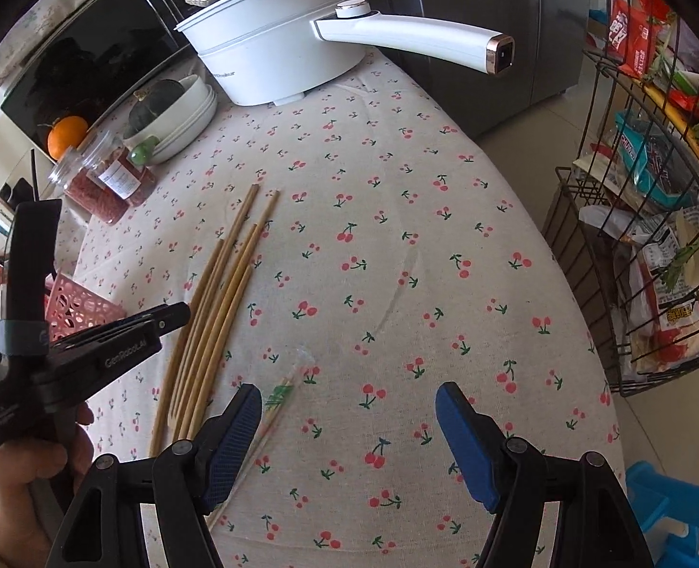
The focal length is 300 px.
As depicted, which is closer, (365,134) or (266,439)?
(266,439)

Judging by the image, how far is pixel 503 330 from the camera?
0.157 metres

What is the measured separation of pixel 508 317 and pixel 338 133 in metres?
0.238

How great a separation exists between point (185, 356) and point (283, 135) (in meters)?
0.252

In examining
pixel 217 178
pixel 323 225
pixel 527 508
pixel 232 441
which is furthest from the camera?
pixel 217 178

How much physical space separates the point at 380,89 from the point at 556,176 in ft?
1.680

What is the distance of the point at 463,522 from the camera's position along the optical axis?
0.368 feet

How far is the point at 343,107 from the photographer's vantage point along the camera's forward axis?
298 mm

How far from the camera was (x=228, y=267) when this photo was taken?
0.236 m

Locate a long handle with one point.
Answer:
(415,37)

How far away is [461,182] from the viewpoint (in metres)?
0.213

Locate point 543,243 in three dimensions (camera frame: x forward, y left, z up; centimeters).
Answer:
(17.5, -13.6, 3.2)

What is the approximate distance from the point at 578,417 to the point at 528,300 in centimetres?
8.0

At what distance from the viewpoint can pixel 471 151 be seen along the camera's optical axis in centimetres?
22.7

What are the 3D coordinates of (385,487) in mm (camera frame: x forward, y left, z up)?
(135, -20, -113)

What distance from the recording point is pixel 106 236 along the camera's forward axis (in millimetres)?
336

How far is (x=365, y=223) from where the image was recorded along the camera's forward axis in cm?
21.8

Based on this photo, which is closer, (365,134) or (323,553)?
(323,553)
